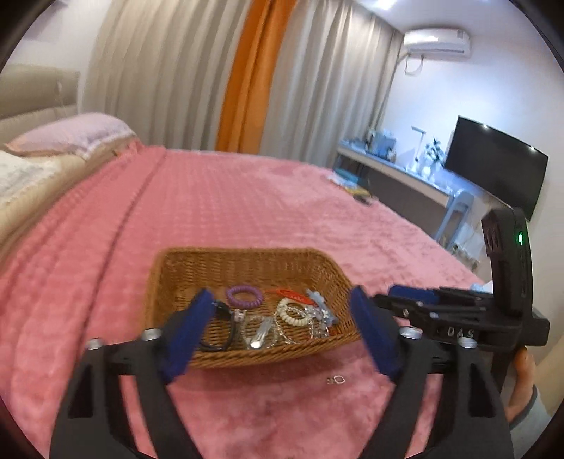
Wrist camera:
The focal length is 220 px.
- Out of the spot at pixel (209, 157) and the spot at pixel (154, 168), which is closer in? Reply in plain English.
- That would be the spot at pixel (154, 168).
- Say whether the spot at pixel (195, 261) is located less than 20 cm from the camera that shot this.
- No.
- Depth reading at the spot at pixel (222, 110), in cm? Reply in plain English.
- Close to 162.0 cm.
